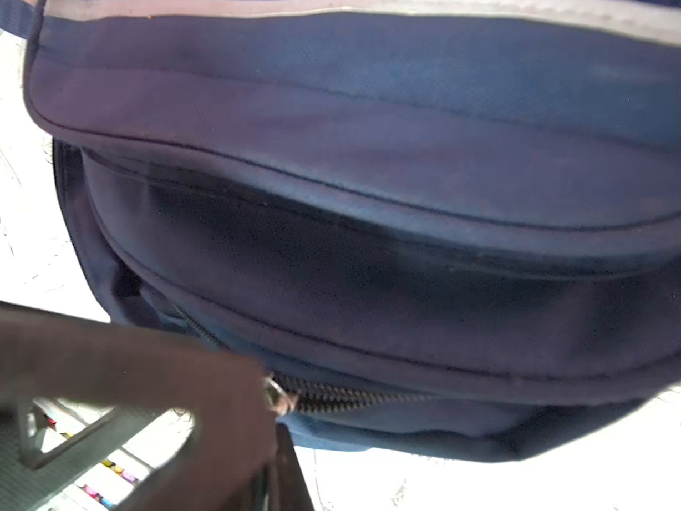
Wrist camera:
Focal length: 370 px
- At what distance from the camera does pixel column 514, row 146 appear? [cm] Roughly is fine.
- I'd say 9 centimeters.
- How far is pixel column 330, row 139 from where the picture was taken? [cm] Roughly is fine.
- It's about 9 centimeters away.
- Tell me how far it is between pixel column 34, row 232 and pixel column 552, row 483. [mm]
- Around 375 millimeters.
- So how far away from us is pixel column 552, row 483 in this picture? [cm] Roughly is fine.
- I'd estimate 24 centimeters.
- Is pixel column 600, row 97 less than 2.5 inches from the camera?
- No.
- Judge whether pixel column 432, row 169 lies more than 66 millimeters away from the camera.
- Yes.
